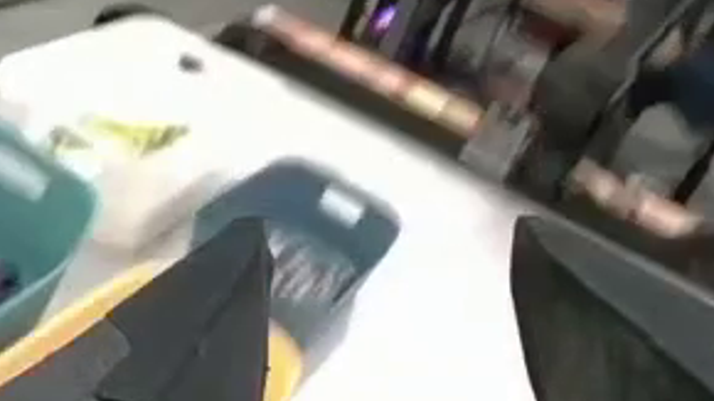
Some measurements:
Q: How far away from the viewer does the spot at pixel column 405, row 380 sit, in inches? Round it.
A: 22 inches
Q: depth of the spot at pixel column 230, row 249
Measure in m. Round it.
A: 0.10 metres
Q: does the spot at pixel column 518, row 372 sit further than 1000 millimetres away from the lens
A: no
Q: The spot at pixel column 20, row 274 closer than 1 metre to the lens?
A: yes
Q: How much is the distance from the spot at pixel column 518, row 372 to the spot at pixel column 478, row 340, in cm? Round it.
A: 4 centimetres
